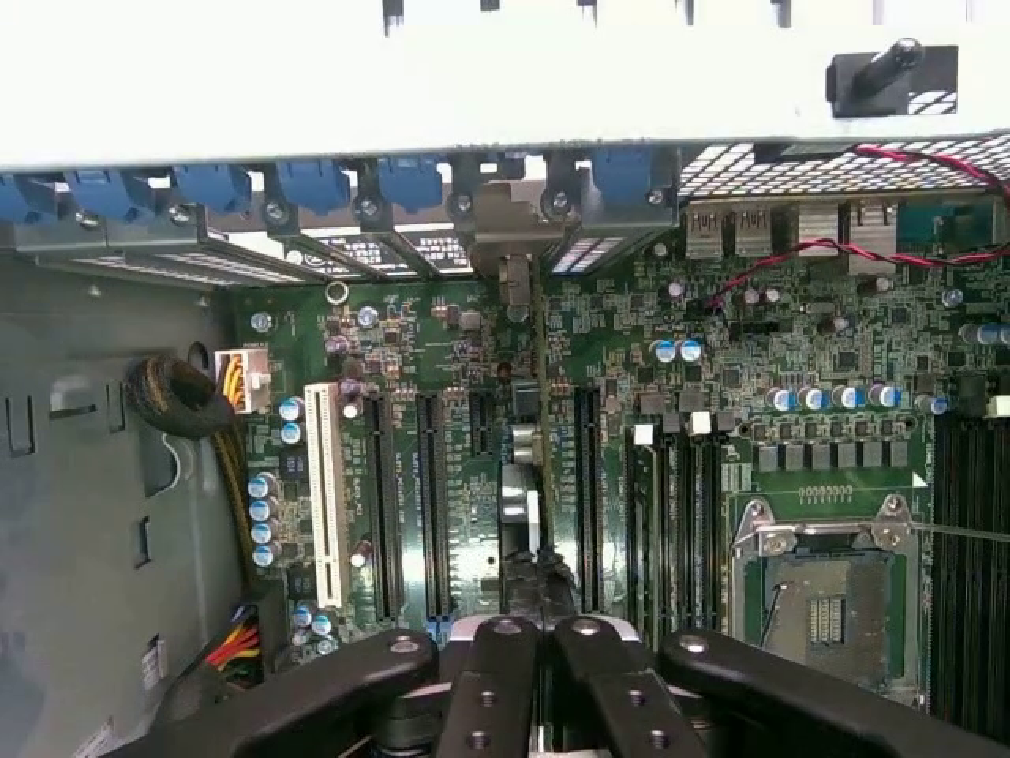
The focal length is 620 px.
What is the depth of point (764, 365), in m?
0.24
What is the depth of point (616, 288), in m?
0.24
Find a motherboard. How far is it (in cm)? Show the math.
Pixel: (692, 442)
Opposite edges: (246, 417), (936, 467)
Apparent span = sqrt((936 - 246)**2 + (467 - 417)**2) = 692 px
Physical span ~ 27.6 cm
Distance from the camera = focal length * physical span / apparent span = 620 * 27.6 / 692 = 24.7 cm
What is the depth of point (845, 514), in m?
0.25
